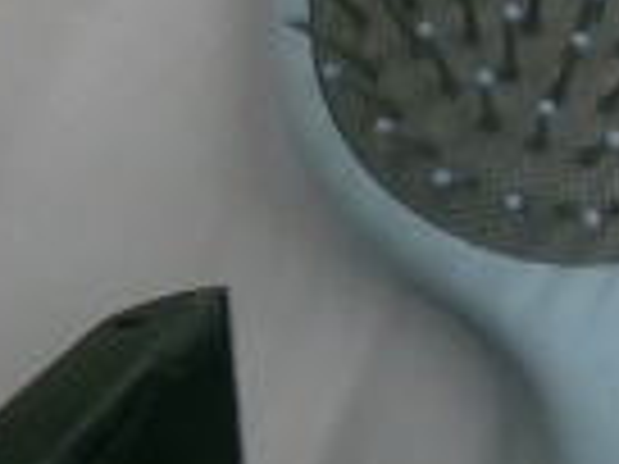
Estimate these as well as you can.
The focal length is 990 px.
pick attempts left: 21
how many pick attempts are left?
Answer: there are 21 pick attempts left.
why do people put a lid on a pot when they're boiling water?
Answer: a lid traps the heat so the water boils faster.
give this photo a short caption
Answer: gripper near a pale blue hairbrush
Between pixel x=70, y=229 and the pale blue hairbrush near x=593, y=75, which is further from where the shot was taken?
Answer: pixel x=70, y=229
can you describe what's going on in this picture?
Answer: a pale blue hairbrush lies on a plain, light greyish surface, with its bristles facing up and partly cut off by the edge of the view. a dark, pointed gripper finger pokes in from the lower left. the image is a bit dim and blurry.
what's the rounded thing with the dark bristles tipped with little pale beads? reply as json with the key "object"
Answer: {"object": "hairbrush"}
